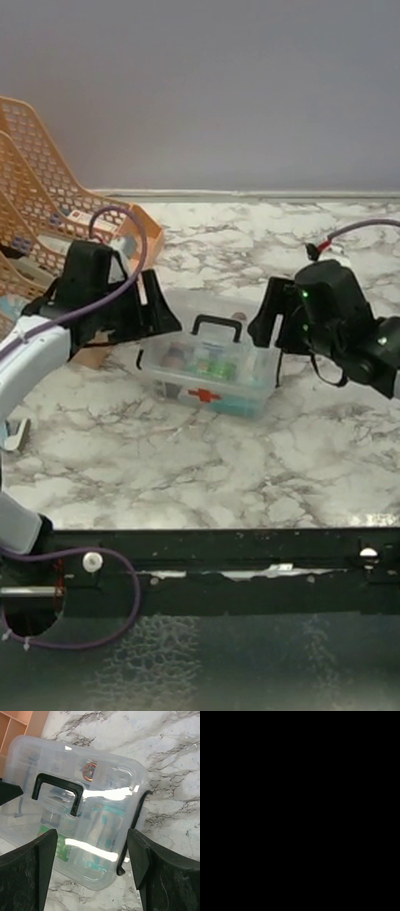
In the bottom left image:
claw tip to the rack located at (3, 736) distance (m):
0.371
